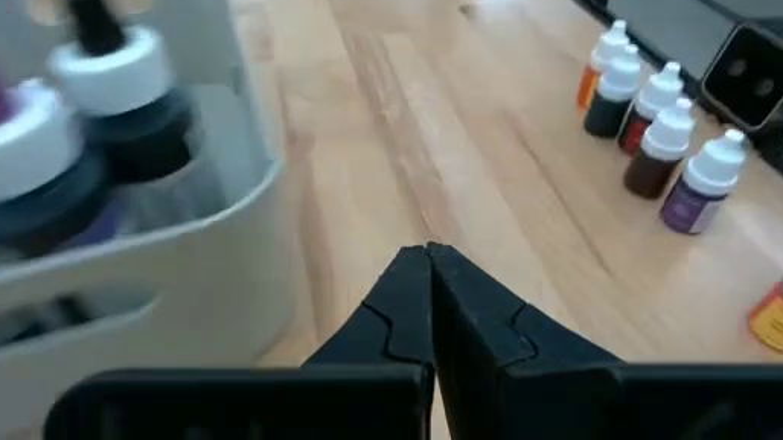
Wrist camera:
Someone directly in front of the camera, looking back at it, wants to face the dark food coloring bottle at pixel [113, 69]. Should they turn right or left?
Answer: right
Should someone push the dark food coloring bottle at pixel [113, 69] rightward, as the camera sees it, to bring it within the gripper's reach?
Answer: yes
